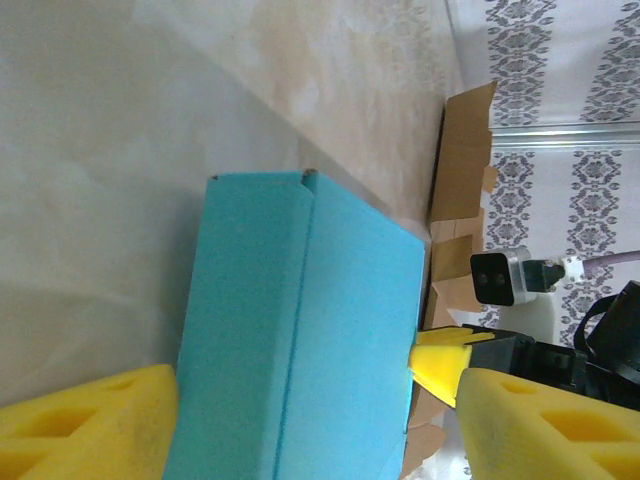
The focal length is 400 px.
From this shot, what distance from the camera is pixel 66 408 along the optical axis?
71mm

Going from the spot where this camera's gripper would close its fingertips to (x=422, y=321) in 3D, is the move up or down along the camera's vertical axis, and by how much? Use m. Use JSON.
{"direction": "down", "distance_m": 0.049}

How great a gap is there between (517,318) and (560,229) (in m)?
0.502

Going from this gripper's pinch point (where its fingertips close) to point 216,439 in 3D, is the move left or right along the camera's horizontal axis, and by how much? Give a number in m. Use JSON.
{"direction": "left", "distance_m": 0.024}

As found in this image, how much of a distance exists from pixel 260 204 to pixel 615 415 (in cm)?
8.1

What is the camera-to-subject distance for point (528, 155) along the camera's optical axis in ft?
2.428

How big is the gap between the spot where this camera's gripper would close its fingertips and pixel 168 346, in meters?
0.044

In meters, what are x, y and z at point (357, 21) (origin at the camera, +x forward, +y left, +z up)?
(0.207, -0.023, 0.117)

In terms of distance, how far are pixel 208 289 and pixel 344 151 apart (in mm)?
131

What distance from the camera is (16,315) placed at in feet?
0.244

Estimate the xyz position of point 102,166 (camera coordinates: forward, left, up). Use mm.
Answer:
(87, 47, 17)

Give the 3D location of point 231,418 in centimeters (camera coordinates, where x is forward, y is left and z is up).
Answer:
(9.1, 1.9, -4.1)

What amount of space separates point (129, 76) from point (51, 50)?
1.7 cm

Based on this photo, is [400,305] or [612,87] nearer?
[400,305]

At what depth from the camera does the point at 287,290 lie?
92 millimetres

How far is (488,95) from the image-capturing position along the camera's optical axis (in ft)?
1.305

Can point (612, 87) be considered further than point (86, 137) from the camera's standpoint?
Yes

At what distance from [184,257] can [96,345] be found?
0.032m

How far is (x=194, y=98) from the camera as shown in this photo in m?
0.110

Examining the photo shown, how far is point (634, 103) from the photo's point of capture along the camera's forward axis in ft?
1.966

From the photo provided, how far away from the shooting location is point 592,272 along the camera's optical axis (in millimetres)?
669

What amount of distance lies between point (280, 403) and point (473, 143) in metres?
0.371

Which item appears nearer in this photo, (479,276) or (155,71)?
(155,71)

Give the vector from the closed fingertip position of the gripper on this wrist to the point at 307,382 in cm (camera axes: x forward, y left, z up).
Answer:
(1.4, 0.2, -0.4)

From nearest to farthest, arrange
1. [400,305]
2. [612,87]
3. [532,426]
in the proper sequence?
[532,426] < [400,305] < [612,87]

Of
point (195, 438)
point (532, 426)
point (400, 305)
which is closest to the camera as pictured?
point (532, 426)

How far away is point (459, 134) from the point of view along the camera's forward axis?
1.337 feet
